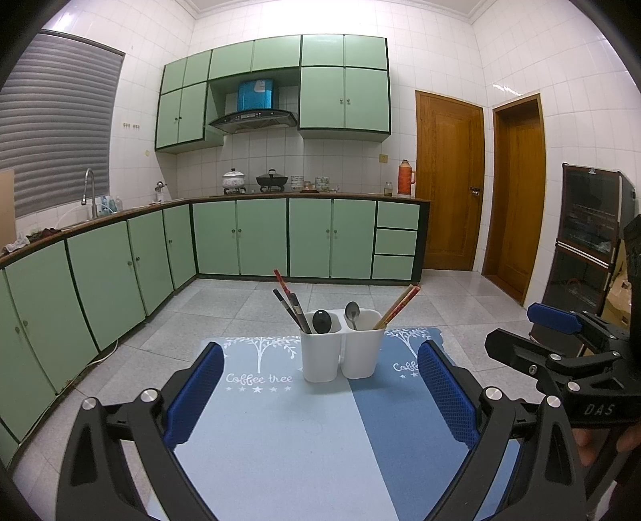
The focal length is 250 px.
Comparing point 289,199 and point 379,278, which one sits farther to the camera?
point 379,278

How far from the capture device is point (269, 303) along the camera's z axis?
5.929 feet

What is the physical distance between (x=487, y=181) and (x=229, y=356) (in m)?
2.981

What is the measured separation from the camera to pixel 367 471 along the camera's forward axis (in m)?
0.258

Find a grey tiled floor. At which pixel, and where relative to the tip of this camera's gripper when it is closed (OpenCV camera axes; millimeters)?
(224,313), offset (-685, 253, 1522)

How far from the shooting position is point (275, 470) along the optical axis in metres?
0.258

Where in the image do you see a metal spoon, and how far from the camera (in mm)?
[353, 310], 454 mm

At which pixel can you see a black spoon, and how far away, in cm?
(321,320), 45.0 cm

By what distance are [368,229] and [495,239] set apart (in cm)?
165.6

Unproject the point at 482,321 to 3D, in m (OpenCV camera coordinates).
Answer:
(1.213, 0.365, 1.532)

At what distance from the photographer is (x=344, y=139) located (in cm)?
217.0

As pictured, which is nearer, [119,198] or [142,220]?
[142,220]

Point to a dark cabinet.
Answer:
[589,240]

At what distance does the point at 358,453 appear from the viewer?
289 millimetres

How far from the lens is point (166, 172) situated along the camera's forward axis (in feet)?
7.153

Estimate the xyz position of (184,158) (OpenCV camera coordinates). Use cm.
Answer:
(-159.7, -134.3, 232.5)

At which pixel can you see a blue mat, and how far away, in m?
(304, 437), 0.320 m

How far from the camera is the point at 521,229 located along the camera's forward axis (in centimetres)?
190.1

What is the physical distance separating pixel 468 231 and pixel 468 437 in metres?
2.974

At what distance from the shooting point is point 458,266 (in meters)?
2.620

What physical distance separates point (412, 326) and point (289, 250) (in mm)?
1185

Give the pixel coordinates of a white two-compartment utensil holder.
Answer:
(339, 348)

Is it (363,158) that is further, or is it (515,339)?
(363,158)
